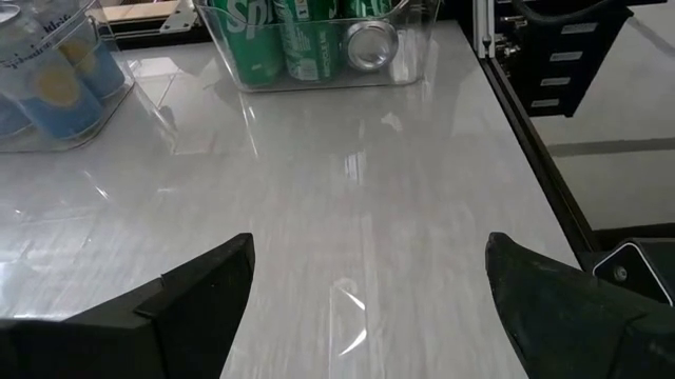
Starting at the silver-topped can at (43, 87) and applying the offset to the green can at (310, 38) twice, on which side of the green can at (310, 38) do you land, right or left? right
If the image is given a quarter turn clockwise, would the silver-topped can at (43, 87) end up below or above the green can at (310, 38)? above
